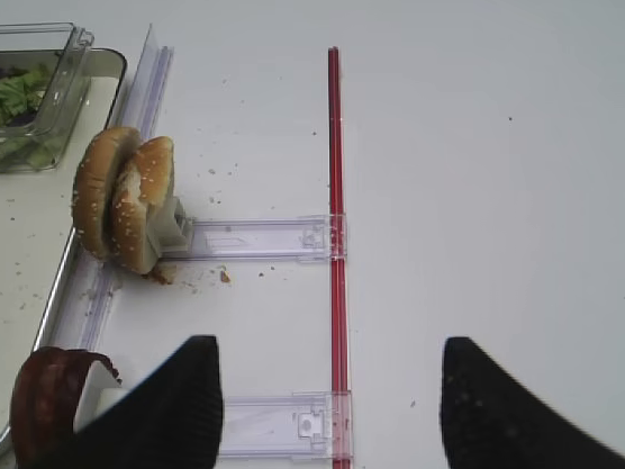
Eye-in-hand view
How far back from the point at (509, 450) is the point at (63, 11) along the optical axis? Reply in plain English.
504mm.

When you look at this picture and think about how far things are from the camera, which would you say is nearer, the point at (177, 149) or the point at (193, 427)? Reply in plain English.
The nearer one is the point at (193, 427).

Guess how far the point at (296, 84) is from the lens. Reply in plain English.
The camera is 508mm from the point at (296, 84).

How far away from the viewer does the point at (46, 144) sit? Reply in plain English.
It's 442mm away.

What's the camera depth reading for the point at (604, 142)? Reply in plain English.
Estimated at 451mm.

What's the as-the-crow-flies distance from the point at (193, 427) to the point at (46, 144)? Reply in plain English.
Around 400mm, point to point.

